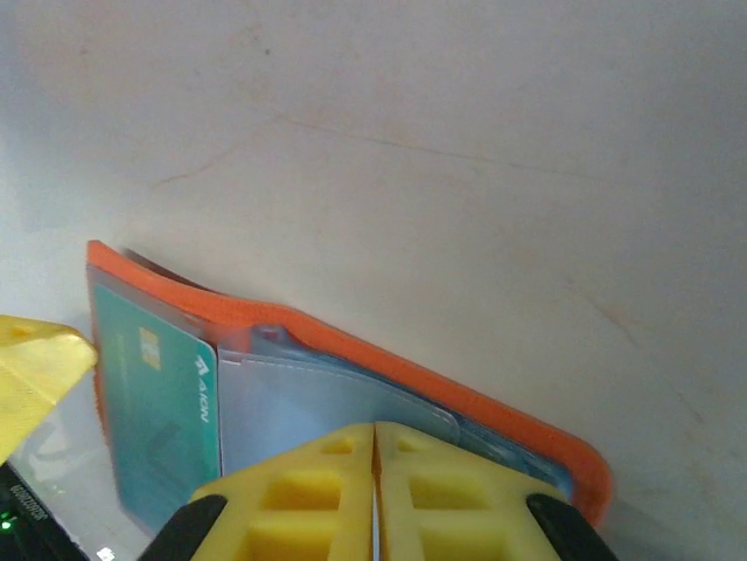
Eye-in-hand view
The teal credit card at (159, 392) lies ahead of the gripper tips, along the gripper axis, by 30 mm.
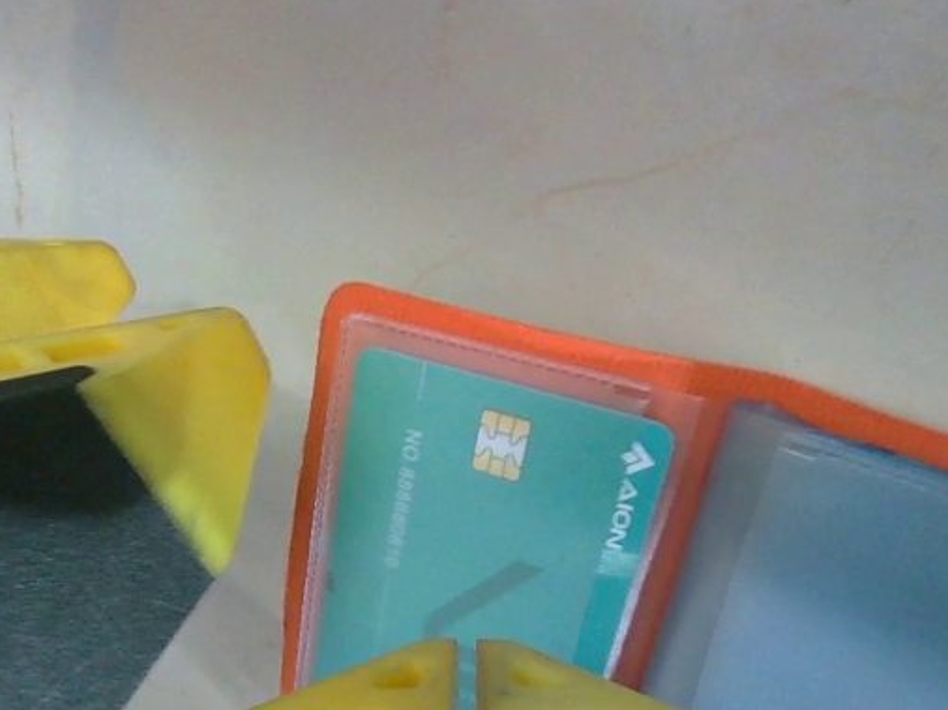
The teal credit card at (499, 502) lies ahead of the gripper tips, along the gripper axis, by 40 mm.
